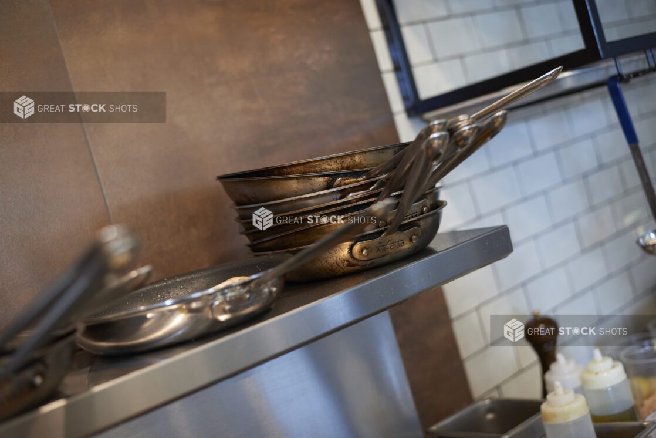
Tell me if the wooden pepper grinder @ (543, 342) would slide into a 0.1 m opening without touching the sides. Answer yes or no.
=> yes
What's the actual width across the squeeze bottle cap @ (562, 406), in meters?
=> about 0.06 m
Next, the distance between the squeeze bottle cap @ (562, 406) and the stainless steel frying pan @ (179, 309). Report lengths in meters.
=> about 0.65 m
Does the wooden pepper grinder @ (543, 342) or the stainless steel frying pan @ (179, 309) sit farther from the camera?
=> the wooden pepper grinder
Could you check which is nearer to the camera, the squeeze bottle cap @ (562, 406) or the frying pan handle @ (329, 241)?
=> the frying pan handle
